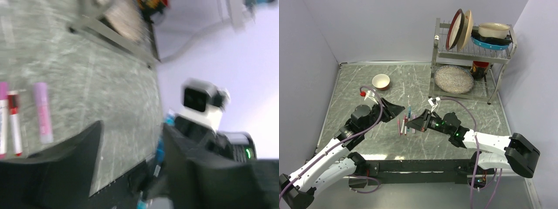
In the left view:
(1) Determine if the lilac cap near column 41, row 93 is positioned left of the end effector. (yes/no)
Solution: yes
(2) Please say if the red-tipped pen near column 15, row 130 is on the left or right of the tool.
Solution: left
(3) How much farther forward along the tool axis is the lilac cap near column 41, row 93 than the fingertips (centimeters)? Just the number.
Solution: 13.8
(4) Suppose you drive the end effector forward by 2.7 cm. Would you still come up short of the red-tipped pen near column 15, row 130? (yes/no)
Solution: yes
